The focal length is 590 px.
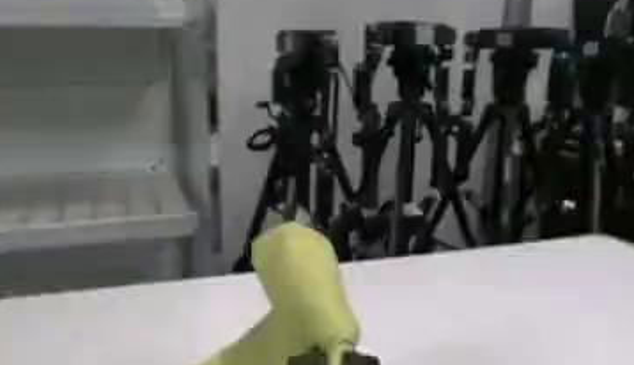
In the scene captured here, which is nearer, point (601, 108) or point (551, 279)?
point (551, 279)

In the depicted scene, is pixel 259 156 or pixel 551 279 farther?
pixel 259 156

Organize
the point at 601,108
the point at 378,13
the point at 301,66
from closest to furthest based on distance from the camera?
the point at 301,66 → the point at 601,108 → the point at 378,13

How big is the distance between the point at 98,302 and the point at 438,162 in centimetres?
105.1

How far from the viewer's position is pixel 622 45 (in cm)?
147.1

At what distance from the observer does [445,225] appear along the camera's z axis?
1714 millimetres

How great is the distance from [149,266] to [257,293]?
864 mm

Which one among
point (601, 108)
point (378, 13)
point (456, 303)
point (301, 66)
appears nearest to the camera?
point (456, 303)

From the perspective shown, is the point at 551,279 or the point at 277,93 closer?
the point at 551,279

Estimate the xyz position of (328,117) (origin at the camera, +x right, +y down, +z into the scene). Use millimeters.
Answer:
(20, -121, 1128)

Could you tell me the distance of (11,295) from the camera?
1275 millimetres

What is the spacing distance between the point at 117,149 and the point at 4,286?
0.40 meters

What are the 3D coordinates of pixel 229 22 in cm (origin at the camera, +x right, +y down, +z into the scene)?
(-23.0, -41.5, 154.6)

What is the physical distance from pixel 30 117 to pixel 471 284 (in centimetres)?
105.0

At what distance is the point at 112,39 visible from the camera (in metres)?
1.30

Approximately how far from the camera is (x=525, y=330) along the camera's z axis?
521mm

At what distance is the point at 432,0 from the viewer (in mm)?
1776

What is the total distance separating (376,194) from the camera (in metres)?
1.32

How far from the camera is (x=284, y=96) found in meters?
1.29

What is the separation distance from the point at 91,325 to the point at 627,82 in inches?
56.56

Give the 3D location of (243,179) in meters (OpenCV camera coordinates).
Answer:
(-0.200, -0.005, 1.583)

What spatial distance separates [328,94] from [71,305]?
0.68 m

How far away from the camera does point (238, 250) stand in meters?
1.56
